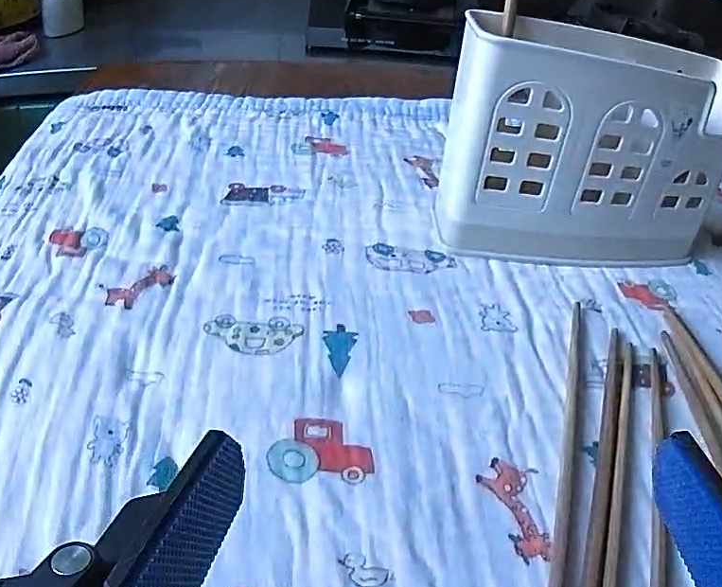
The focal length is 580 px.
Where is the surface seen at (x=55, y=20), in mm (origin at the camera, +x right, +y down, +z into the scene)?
(-454, -380, 691)

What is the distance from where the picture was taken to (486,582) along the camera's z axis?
207mm

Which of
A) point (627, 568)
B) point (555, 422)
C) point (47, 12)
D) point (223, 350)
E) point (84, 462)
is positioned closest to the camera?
point (627, 568)

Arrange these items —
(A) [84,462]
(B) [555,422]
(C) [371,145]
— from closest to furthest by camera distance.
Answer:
(A) [84,462], (B) [555,422], (C) [371,145]

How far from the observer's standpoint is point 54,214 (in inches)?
14.66

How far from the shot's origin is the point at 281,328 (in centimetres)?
30.5

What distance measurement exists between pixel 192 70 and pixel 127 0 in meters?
0.424

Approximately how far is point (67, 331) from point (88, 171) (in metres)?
0.177

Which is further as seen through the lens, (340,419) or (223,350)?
(223,350)

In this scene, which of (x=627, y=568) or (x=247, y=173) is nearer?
(x=627, y=568)

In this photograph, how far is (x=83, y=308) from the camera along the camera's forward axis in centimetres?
30.3

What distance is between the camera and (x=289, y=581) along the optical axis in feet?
0.671

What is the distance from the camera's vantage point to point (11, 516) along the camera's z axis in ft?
0.675

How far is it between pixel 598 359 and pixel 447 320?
87 millimetres

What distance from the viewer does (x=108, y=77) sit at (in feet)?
1.853

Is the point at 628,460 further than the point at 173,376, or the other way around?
the point at 173,376

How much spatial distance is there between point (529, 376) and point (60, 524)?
237 mm

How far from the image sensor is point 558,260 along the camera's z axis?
1.207 feet

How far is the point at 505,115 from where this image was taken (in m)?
0.307

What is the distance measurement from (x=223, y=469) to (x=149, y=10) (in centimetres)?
89.0

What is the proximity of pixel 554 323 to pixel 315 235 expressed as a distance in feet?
0.523

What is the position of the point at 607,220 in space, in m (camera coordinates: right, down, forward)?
(0.157, -0.047, 0.350)

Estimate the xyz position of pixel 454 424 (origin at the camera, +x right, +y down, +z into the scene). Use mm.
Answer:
(43, 62, 267)
